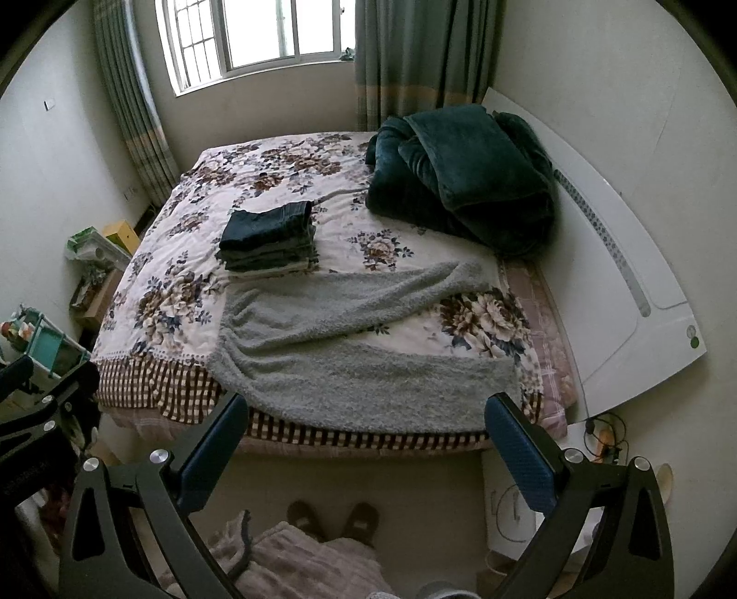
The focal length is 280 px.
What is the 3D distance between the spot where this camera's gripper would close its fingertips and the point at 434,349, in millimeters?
729

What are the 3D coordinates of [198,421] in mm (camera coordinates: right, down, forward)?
(-503, 325, 684)

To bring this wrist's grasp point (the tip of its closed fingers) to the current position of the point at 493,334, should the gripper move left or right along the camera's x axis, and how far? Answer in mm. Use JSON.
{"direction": "right", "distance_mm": 411}

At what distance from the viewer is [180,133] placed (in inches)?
64.11

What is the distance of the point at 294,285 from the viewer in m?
0.95

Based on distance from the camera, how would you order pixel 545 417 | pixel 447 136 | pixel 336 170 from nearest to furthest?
pixel 545 417, pixel 447 136, pixel 336 170

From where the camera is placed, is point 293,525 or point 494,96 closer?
point 293,525

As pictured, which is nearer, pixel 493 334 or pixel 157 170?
pixel 493 334

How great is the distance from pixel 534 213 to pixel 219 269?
4.051 ft

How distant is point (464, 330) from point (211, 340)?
2.690 feet

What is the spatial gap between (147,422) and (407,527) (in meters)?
1.07

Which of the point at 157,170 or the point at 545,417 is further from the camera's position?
the point at 157,170

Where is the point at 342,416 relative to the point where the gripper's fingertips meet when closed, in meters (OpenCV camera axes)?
(-0.069, 0.238, 0.575)

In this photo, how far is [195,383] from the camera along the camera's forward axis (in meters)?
0.73

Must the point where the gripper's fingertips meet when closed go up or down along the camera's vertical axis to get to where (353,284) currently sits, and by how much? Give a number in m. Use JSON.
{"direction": "up", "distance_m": 0.128}

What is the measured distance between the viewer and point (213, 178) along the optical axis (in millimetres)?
1376

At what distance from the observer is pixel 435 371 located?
2.556 ft

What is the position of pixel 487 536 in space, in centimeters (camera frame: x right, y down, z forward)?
(52.6, 98.7, 86.4)

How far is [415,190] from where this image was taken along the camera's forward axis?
1038mm

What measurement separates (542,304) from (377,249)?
68.3 cm

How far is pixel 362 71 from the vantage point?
136.0 centimetres

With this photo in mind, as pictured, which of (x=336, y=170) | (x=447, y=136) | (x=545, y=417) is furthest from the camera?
(x=336, y=170)

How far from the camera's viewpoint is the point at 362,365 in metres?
0.78

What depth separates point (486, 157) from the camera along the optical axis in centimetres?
87.9

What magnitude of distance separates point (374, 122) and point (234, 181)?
3.474ft

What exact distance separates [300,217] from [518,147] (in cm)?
100.9

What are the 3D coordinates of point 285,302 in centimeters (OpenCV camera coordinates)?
(-27.3, -3.2, 90.8)
